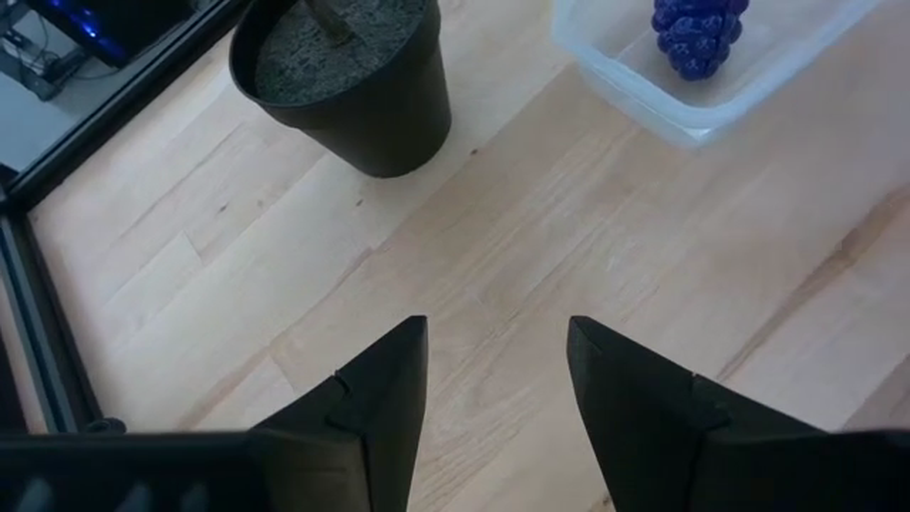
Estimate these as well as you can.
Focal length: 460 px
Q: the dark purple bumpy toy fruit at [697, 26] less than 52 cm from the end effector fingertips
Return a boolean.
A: true
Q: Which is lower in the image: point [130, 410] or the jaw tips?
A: point [130, 410]
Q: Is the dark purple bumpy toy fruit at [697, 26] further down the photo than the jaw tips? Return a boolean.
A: false
